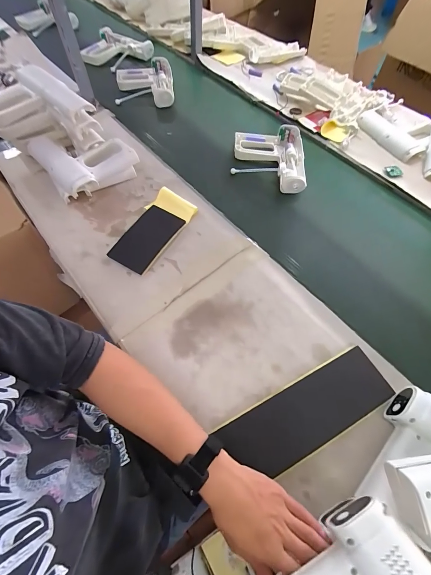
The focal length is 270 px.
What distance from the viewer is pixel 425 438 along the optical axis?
1.209 ft

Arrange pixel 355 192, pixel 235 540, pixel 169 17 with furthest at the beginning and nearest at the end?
pixel 169 17
pixel 355 192
pixel 235 540

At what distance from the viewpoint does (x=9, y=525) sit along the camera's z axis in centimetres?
20.1

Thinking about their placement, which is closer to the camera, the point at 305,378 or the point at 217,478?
the point at 217,478

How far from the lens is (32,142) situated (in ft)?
2.064

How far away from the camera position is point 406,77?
1.248 meters

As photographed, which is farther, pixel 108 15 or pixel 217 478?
pixel 108 15

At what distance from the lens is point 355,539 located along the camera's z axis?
0.266 metres

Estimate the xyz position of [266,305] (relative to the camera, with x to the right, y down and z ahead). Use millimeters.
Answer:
(96, 34, 510)

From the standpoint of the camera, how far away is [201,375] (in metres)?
0.459

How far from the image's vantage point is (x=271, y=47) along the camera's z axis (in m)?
0.981

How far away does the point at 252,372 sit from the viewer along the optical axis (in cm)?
46.3

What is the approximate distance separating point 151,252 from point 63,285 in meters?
0.262

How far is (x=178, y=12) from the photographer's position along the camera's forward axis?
1067 millimetres

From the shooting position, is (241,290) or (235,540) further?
(241,290)

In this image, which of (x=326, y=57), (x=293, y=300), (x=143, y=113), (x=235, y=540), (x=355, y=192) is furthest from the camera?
(x=326, y=57)

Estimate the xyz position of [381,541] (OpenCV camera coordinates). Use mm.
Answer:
(161, 247, 261)

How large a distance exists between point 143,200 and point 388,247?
598 millimetres

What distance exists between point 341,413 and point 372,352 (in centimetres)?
13.1

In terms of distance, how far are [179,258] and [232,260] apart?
0.362ft

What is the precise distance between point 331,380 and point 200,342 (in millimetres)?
226

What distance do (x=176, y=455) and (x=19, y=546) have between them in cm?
16.8

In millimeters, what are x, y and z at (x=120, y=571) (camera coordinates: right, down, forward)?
(-115, 344, 325)
